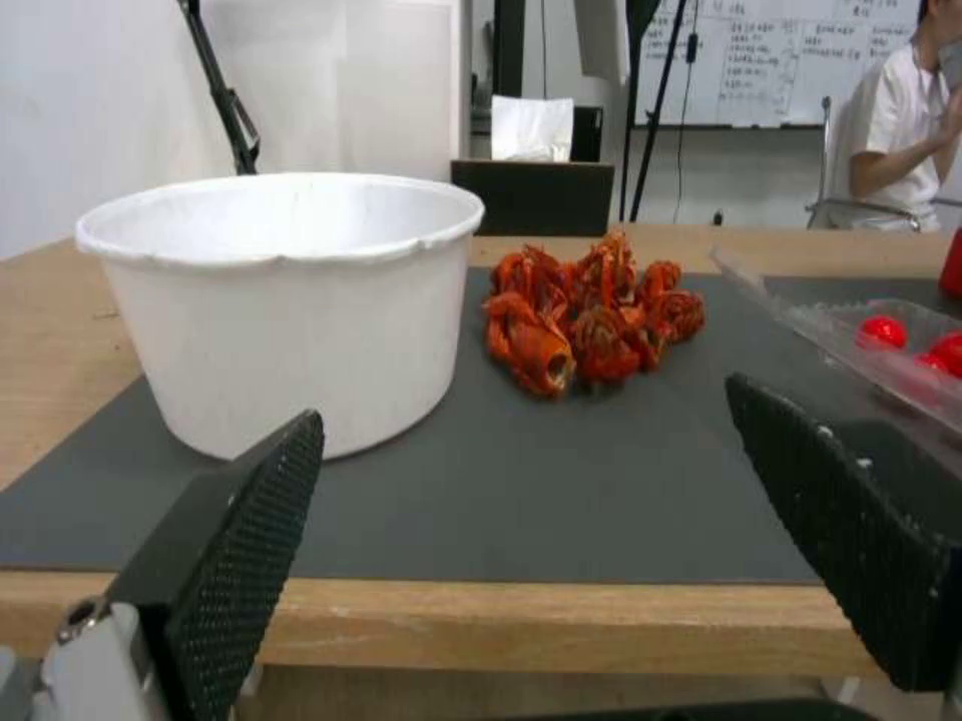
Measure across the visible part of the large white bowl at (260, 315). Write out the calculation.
Actual size: about 17.7 cm
Edges: (122, 315), (460, 315)
Apparent size = 460 - 122 = 338 px
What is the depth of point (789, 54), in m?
2.33
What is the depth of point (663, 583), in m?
0.20
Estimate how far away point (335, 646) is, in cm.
19.1
